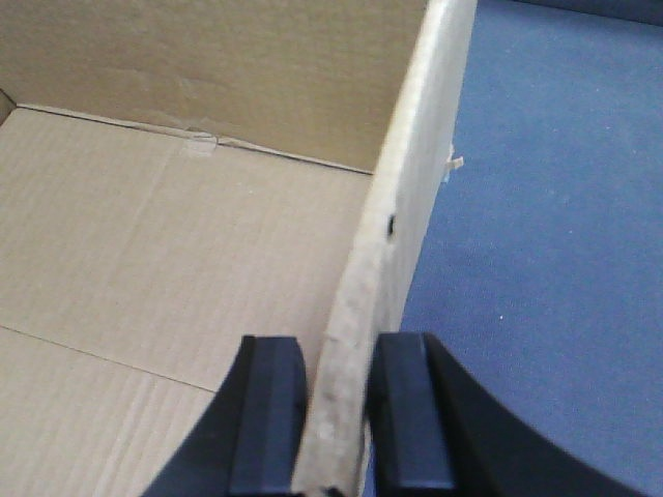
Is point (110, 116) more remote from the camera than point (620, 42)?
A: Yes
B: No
B: No
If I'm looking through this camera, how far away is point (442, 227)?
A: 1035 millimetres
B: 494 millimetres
B: 494 millimetres
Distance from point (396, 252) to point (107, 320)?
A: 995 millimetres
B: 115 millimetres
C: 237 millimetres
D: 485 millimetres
C: 237 millimetres
